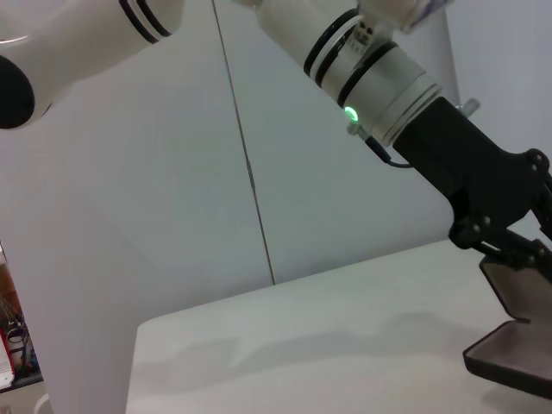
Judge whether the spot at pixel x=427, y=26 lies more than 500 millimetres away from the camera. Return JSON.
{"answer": true}
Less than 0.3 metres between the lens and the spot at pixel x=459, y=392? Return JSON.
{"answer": false}
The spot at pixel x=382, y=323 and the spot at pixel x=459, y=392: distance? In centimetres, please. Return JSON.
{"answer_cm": 17.7}
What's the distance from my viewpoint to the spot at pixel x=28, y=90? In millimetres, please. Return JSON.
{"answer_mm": 405}
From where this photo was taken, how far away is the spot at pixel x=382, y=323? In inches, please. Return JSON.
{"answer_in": 24.4}
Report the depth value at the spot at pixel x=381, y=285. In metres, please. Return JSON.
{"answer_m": 0.759}
